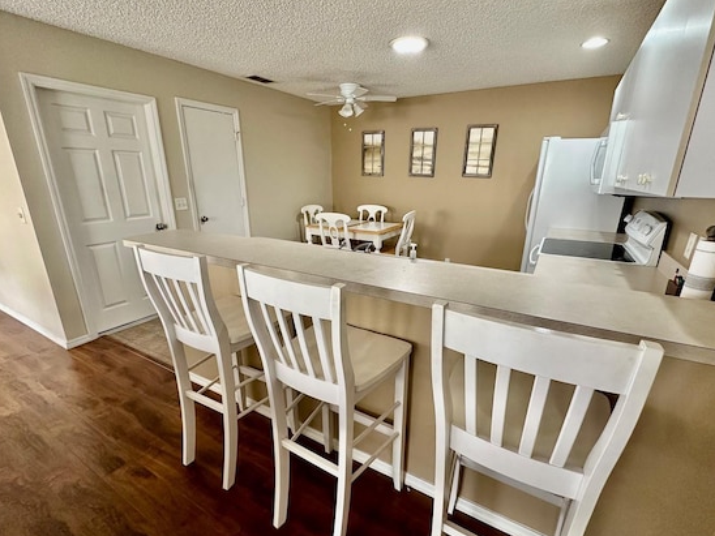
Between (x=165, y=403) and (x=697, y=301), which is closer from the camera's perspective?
(x=697, y=301)

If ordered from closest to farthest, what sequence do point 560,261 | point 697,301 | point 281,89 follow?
point 697,301
point 560,261
point 281,89

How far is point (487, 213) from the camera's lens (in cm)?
421

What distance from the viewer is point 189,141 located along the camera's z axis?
338cm

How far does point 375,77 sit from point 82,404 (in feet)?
12.3

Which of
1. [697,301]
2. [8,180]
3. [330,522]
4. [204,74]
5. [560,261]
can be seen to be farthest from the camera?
[204,74]

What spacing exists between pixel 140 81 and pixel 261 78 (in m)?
1.20

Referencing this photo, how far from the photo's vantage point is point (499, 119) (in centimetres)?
394

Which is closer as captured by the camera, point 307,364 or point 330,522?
point 307,364

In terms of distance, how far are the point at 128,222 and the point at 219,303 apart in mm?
1907

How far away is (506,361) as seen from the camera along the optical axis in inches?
26.8

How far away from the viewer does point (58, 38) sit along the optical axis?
8.16 ft

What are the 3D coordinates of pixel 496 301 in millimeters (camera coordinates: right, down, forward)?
(395, 98, 923)

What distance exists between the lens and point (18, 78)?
7.67ft

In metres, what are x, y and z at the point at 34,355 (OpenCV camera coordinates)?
(-2.57, 0.70, 2.67)

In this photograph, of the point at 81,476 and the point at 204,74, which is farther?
the point at 204,74

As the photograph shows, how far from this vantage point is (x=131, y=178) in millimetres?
3039

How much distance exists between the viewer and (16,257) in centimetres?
289

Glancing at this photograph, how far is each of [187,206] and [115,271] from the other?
2.96ft

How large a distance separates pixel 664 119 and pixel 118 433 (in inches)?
115

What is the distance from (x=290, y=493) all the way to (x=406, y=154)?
165 inches

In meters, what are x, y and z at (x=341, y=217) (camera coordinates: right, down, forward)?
(-0.19, -0.61, 4.05)

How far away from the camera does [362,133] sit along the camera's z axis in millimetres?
4897
